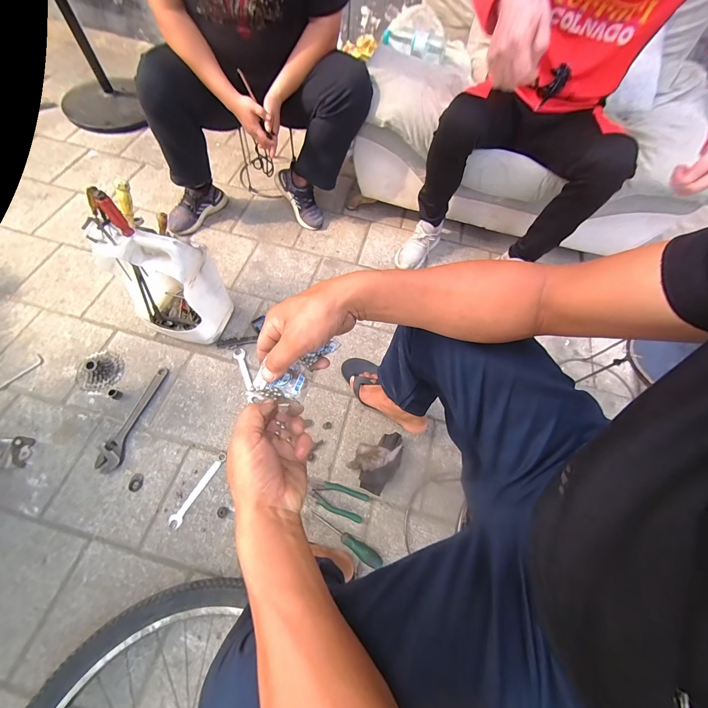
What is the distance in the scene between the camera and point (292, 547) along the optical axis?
28.0 centimetres

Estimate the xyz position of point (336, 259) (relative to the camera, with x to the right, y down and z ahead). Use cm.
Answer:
(-6.6, -34.7, 110.0)

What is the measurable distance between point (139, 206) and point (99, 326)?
0.603 m

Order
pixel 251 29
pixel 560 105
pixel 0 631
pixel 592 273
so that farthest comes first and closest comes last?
1. pixel 560 105
2. pixel 251 29
3. pixel 0 631
4. pixel 592 273

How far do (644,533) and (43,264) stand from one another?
1630mm

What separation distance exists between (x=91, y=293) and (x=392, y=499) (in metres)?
1.157

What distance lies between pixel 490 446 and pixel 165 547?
29.06 inches

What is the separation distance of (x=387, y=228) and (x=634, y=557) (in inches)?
47.19

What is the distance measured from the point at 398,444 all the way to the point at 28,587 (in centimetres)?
86.1

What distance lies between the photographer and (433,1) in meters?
1.402

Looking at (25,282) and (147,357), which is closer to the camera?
(147,357)

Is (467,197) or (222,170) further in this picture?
(222,170)

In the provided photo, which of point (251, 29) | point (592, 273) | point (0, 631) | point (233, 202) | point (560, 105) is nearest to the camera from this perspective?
point (592, 273)

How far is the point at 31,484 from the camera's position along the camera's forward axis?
0.735 metres

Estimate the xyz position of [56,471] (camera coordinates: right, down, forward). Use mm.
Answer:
(-739, 293, 746)

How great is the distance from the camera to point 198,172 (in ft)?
3.398

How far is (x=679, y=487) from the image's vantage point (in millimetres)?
195

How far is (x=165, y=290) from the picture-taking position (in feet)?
3.060

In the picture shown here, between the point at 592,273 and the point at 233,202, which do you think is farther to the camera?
the point at 233,202

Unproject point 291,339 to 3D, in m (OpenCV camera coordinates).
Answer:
(-0.063, -0.015, 0.305)

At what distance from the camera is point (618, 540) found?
0.708 ft

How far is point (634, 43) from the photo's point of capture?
3.117 feet

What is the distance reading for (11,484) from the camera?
2.404ft
